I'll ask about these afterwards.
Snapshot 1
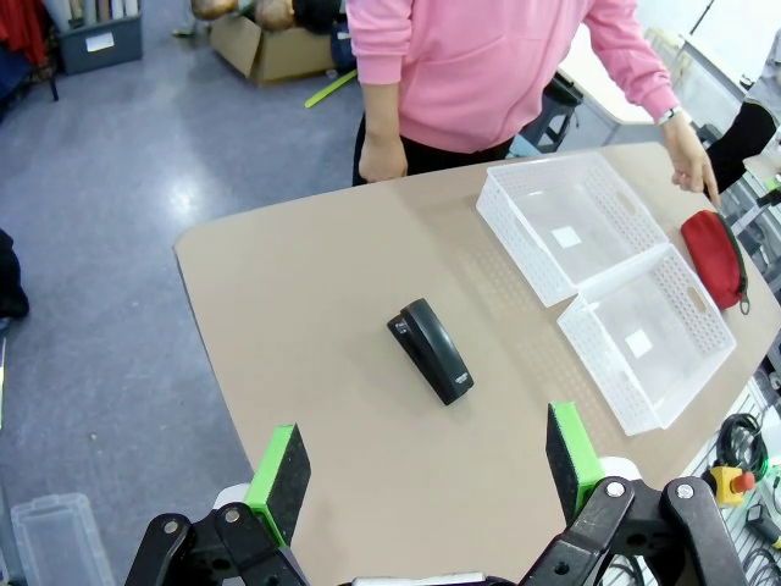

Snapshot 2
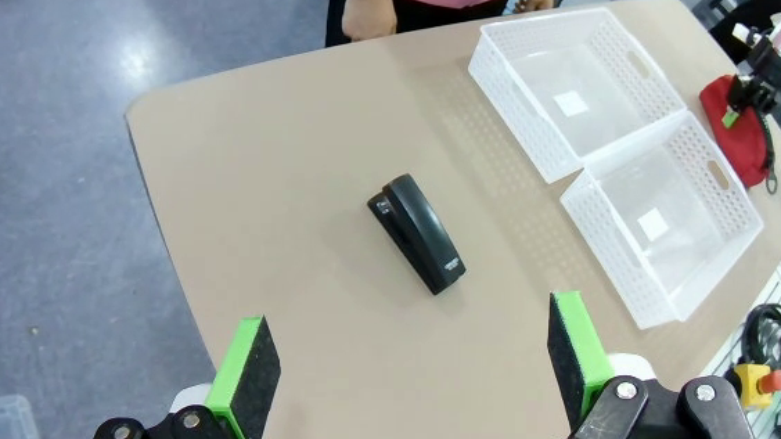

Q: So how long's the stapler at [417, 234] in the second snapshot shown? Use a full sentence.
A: The overall length of the stapler at [417, 234] in the second snapshot shown works out to 11.4 cm.
